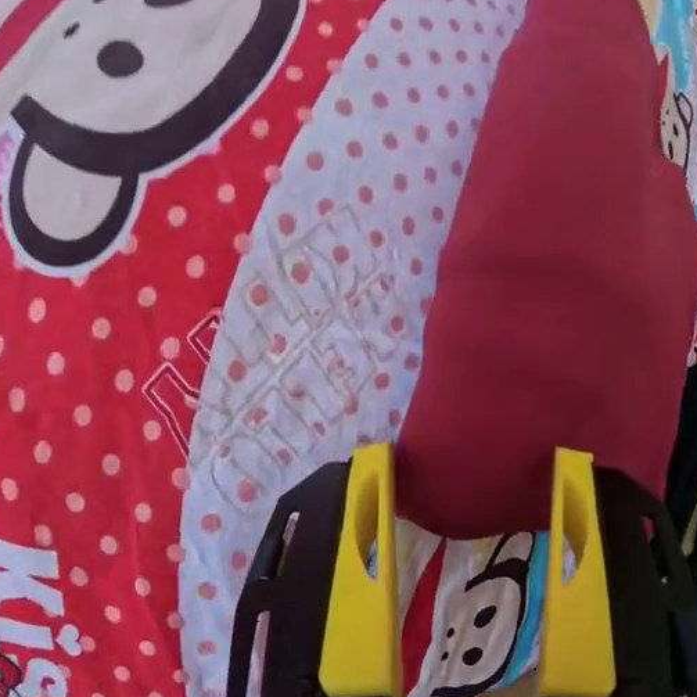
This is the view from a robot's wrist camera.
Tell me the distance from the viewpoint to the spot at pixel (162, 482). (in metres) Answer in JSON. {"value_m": 0.141}
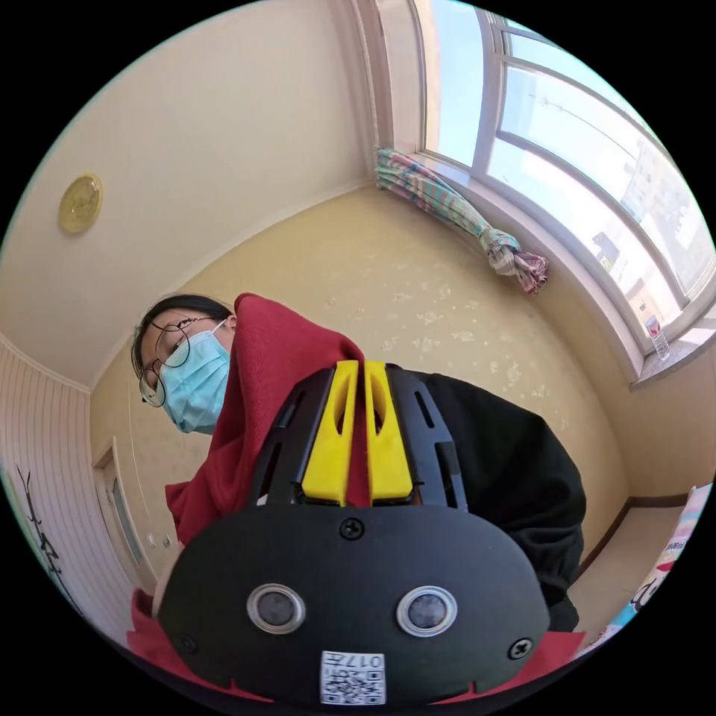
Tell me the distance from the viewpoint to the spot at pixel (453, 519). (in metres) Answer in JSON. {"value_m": 0.047}
